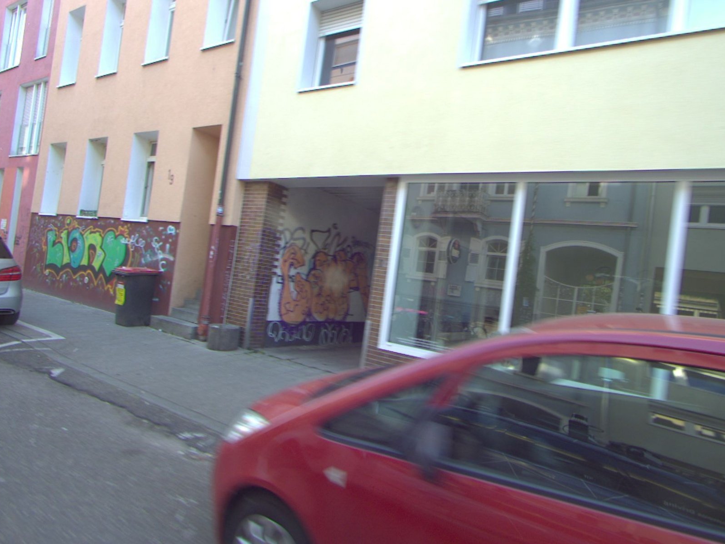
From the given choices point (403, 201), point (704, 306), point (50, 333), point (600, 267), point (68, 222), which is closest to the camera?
point (403, 201)

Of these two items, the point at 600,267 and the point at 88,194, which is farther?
the point at 88,194

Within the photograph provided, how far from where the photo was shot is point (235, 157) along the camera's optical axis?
804cm

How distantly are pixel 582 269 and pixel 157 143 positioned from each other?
9.85m

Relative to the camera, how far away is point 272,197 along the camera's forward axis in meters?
7.85

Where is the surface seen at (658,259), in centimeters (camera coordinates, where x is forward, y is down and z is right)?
(906, -26, 621)

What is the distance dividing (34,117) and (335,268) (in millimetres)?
10959

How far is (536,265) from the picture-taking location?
10.5 m

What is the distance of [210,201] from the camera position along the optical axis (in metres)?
9.30

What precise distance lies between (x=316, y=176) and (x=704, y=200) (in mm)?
5618

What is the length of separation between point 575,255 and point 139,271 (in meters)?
9.10

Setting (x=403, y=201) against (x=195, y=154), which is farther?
(x=195, y=154)

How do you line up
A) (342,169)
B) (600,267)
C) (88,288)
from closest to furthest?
(342,169) < (600,267) < (88,288)

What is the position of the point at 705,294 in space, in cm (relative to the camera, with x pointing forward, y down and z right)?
(855, 43, 685)

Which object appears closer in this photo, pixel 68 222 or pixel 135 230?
pixel 135 230

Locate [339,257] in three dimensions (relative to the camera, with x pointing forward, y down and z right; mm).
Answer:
(9519, -297, -480)

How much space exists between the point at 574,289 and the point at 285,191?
6.70 metres

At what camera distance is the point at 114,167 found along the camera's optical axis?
1032cm

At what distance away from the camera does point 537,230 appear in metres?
10.4

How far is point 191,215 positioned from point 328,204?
2.68 meters

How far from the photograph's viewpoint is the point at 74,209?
1123cm

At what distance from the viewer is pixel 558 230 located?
10010mm

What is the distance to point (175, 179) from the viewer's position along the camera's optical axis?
897 centimetres
